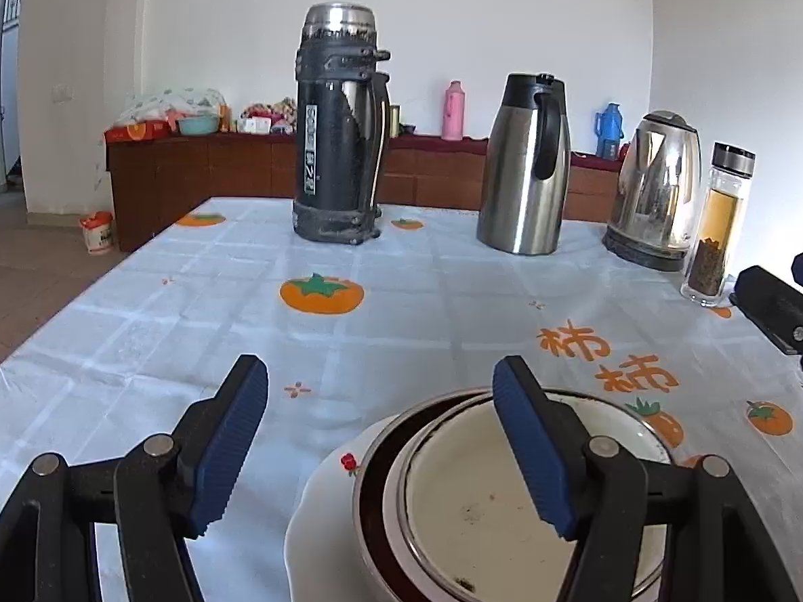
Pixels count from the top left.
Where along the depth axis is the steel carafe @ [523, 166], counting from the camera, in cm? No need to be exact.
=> approximately 54 centimeters
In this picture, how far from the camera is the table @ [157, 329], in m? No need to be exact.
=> approximately 0.34 meters
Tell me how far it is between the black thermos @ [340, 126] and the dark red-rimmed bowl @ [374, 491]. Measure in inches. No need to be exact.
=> approximately 19 inches
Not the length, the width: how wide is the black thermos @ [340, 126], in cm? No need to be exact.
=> approximately 13 centimeters
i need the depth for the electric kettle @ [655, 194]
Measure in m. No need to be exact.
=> approximately 0.55 meters
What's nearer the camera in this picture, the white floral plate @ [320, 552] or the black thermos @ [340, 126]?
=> the white floral plate
